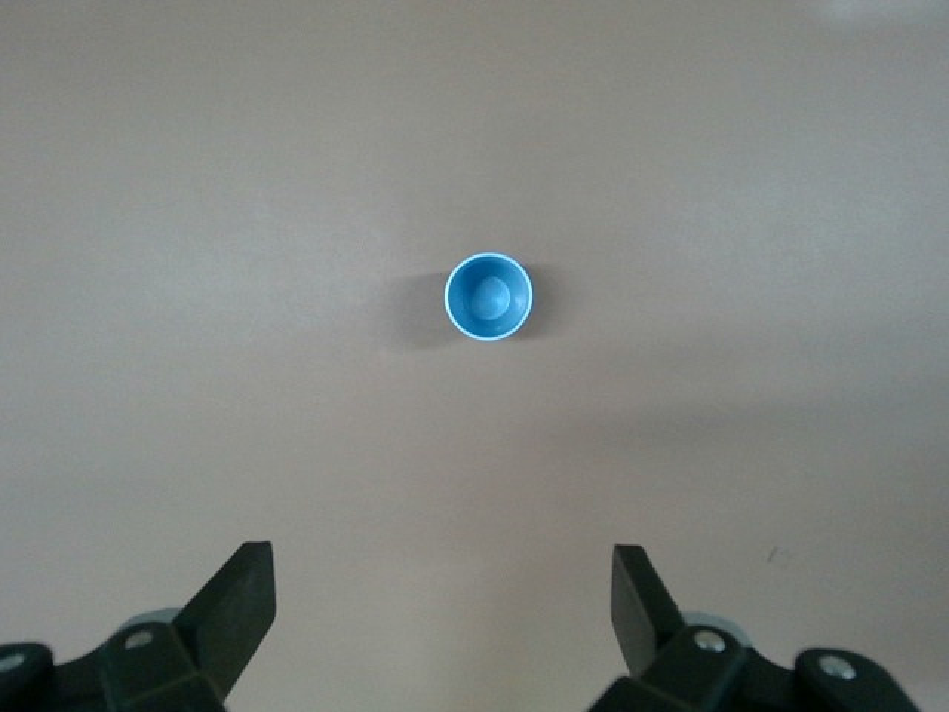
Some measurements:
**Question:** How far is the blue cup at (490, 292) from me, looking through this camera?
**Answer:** 608 mm

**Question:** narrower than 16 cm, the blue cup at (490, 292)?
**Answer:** yes

